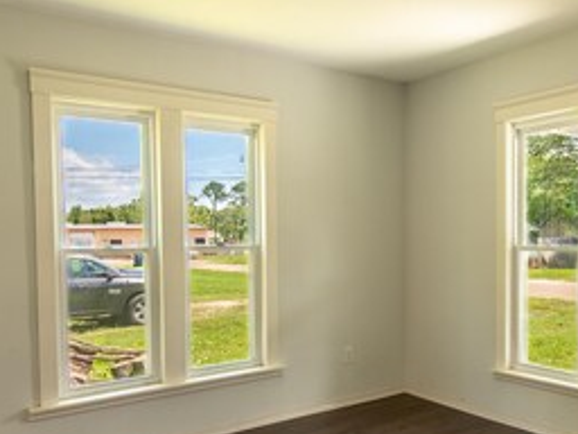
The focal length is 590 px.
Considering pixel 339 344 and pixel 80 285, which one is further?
pixel 339 344

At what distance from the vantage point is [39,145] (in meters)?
3.52

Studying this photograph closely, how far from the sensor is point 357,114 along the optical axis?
466 centimetres

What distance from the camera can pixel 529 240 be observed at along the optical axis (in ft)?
12.8

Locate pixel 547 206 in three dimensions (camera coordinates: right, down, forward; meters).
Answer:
(1.76, -0.07, 3.75)

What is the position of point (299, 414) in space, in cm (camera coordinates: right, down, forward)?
(10, 148, 429)

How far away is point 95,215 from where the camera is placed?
375 cm

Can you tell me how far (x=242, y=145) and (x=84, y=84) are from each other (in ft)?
3.59

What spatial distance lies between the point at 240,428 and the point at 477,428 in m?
1.64

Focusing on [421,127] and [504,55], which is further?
[421,127]

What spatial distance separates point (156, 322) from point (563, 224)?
2.70m

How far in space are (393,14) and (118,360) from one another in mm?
2657

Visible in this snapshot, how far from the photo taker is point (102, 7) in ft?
11.5

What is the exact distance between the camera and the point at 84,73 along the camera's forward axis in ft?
12.0

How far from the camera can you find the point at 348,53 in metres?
4.17

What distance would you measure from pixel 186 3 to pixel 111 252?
1507 mm

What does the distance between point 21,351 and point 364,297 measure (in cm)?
239

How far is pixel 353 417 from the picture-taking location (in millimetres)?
4214

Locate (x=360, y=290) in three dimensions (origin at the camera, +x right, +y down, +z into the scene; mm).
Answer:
(598, 599, 4635)

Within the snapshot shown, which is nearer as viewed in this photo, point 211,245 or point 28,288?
point 28,288

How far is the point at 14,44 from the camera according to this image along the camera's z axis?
3.52 metres
